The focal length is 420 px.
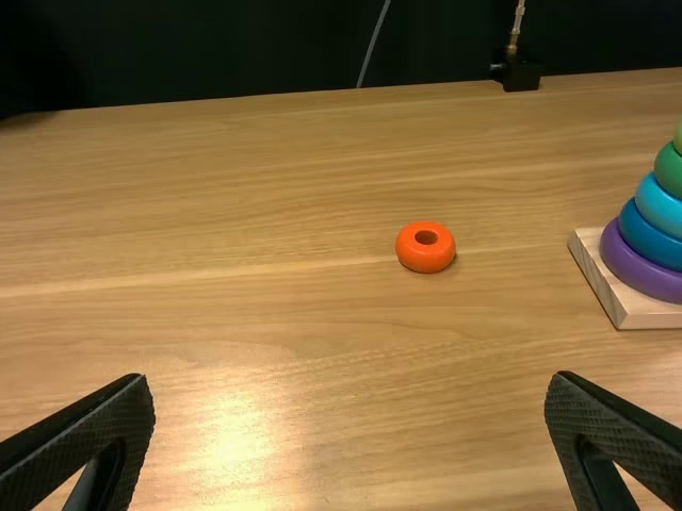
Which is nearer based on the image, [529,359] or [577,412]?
[577,412]

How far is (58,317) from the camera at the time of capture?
284mm

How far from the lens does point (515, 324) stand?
10.43 inches

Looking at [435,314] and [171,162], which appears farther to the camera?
[171,162]

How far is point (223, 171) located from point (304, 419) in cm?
28.2

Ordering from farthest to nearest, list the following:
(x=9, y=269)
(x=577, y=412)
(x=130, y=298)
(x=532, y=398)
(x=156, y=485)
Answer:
(x=9, y=269) > (x=130, y=298) > (x=532, y=398) > (x=156, y=485) > (x=577, y=412)

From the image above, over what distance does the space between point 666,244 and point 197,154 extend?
16.43 inches

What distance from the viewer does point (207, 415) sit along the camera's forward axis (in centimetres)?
22.6

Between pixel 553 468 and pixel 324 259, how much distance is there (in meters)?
0.194

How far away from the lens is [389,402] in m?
0.228

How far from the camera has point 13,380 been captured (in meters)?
0.248

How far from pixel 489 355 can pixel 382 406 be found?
7.3cm

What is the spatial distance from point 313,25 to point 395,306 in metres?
0.444

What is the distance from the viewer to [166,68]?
1.848 ft

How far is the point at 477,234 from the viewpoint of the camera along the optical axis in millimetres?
334

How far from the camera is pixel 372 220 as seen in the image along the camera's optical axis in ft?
1.156

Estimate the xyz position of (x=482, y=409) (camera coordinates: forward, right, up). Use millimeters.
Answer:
(223, 74, -84)

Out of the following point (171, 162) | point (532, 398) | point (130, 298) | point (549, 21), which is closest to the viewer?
point (532, 398)

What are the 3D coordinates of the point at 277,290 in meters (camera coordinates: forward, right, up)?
(0.296, -0.047, -0.026)

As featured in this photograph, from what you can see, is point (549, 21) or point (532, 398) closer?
point (532, 398)

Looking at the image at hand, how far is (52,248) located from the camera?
0.341 metres

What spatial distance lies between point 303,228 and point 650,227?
239 mm

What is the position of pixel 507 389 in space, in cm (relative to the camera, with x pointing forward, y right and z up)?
(23.2, 9.1, -7.6)
